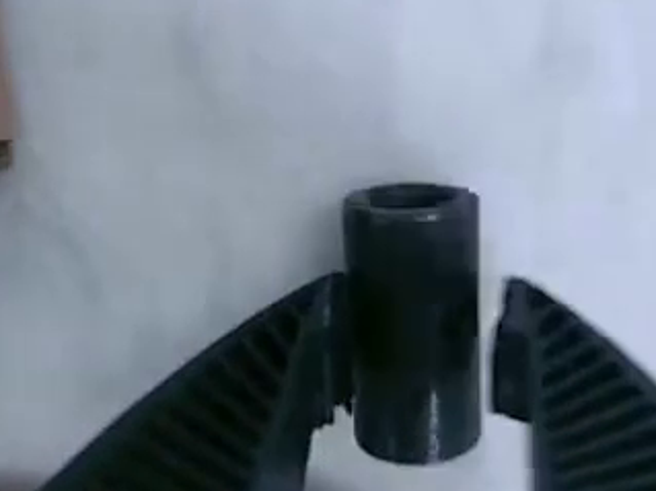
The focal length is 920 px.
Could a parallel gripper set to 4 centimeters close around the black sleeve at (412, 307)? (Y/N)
Y

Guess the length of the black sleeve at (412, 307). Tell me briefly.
The overall length of the black sleeve at (412, 307) works out to 37 millimeters.

